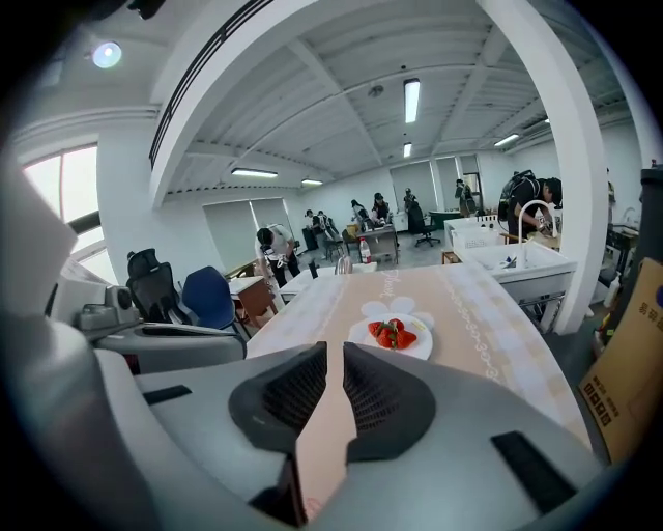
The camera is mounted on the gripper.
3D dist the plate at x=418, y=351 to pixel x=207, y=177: 4.1 meters
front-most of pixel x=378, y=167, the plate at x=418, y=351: The plate at x=418, y=351
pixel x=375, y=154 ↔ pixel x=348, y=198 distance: 1.8 meters
